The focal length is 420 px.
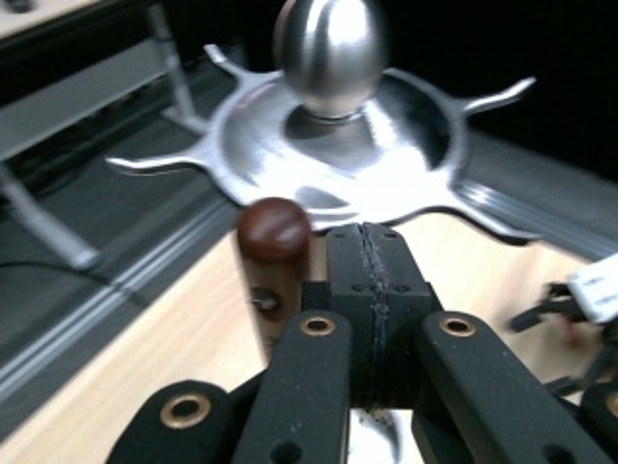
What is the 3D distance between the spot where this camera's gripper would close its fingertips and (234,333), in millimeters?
441

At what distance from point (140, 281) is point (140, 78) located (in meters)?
0.89

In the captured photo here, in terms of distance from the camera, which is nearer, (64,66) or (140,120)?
(64,66)

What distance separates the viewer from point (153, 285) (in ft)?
4.60

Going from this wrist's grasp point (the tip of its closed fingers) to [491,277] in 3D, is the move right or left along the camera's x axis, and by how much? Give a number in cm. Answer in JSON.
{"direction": "right", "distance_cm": 23.1}

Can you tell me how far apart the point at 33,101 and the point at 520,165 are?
1.81m

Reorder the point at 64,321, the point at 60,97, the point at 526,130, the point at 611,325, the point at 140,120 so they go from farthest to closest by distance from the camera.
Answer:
the point at 140,120 > the point at 60,97 > the point at 526,130 > the point at 64,321 > the point at 611,325

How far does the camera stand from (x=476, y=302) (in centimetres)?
53.1

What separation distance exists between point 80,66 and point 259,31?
69.3cm

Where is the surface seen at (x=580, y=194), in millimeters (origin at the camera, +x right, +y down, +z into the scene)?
(998, -138, 1496)

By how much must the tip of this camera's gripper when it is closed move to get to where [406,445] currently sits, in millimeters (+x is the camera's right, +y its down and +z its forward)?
(87, 212, 313)

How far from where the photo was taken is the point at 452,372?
0.199ft

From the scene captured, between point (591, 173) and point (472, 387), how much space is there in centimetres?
165.8

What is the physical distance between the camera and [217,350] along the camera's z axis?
1.676 feet

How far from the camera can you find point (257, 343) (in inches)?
20.25

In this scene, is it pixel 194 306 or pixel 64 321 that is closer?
pixel 194 306

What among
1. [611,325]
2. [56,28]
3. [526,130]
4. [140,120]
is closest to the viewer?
[611,325]

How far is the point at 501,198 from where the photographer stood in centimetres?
151.3

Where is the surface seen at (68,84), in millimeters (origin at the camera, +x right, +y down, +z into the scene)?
(-881, -542, 1563)

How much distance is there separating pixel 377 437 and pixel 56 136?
6.773 ft

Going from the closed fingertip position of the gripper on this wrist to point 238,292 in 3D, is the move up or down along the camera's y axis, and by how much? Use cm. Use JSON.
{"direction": "down", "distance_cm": 7.4}

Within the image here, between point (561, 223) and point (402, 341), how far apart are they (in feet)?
5.21

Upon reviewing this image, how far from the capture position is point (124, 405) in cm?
47.4

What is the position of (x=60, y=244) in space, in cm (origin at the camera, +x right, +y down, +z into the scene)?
(-86.6, 4.4, 149.0)

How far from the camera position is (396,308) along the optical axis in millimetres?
79

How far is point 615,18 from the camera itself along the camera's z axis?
1.07m

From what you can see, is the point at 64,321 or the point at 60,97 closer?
the point at 64,321
